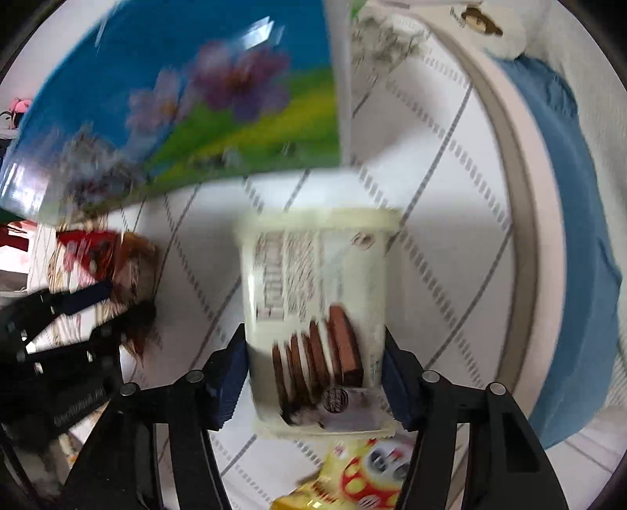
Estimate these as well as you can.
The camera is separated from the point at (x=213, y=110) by 7 cm.
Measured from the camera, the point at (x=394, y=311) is 11 cm away.
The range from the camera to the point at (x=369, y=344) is 9 cm.
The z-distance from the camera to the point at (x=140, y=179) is 11 cm.
